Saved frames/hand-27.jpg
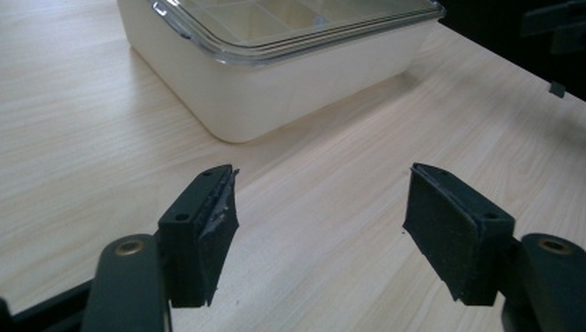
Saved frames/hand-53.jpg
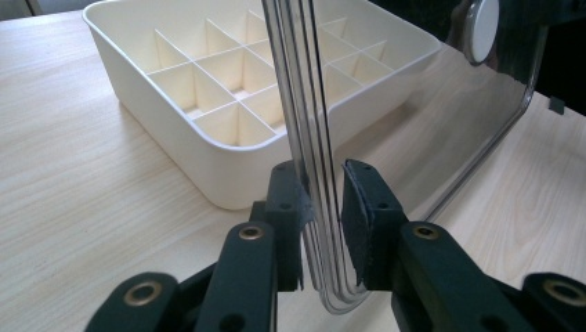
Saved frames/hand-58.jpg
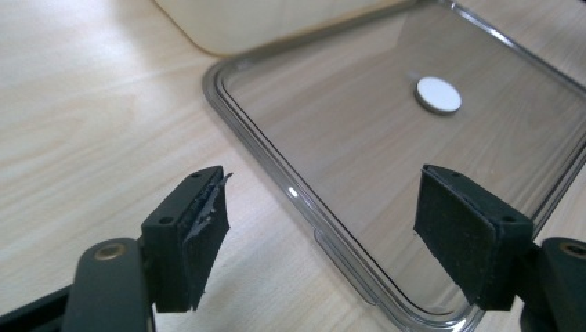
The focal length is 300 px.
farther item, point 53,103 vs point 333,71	point 333,71
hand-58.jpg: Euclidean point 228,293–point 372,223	8.2 centimeters
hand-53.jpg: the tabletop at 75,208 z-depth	20.4 centimeters
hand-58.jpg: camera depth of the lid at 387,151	19.1 centimeters
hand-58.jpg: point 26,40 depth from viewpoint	18.4 centimeters
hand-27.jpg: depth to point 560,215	27.0 centimeters
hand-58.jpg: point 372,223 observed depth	16.2 centimeters
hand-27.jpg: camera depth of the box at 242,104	20.1 centimeters
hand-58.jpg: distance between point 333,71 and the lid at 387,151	7.5 centimeters
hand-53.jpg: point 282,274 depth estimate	8.0 centimeters
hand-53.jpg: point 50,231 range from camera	19.1 centimeters
